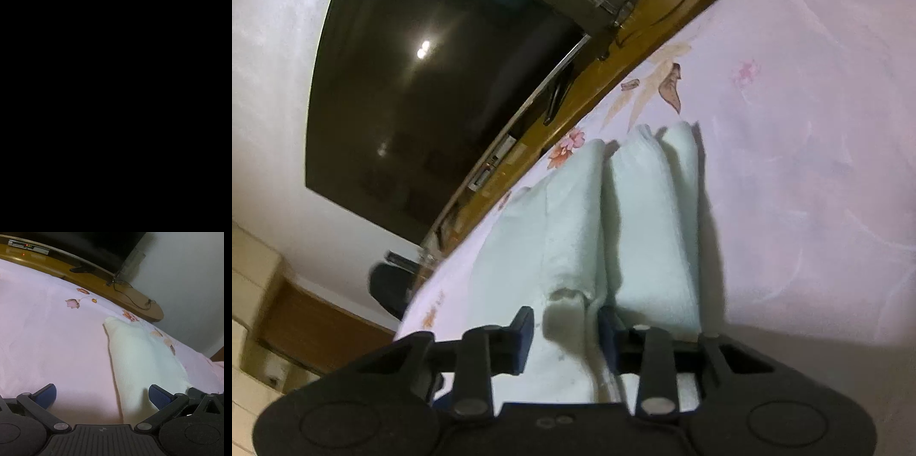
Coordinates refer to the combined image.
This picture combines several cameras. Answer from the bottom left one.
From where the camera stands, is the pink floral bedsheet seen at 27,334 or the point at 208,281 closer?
the pink floral bedsheet seen at 27,334
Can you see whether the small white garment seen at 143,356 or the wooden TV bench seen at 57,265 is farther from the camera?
the wooden TV bench
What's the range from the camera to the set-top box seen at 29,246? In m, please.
about 0.53 m
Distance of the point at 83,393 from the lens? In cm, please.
about 15 cm
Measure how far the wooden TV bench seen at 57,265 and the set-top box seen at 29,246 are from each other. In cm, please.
about 23 cm
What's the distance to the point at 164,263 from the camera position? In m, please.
about 0.91 m
